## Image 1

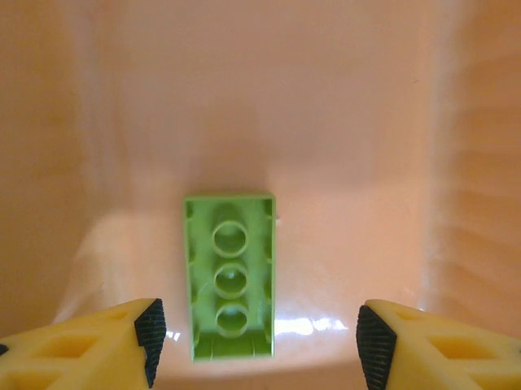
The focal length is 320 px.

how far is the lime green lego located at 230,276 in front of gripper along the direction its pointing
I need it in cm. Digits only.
2.7
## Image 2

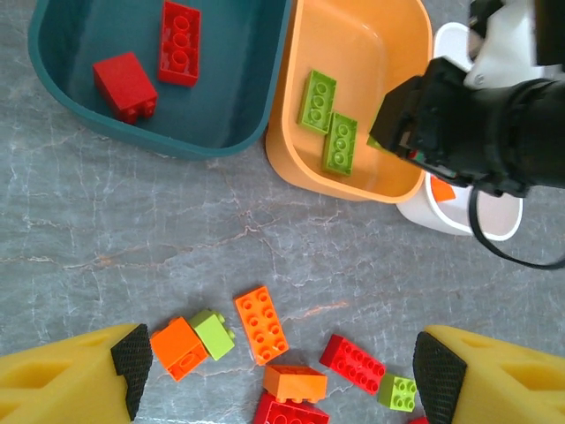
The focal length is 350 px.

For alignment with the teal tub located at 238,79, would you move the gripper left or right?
left
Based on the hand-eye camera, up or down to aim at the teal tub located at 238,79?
up
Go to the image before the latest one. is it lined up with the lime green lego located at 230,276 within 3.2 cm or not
Yes
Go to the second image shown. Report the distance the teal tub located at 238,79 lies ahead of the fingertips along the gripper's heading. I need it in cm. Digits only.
28.9
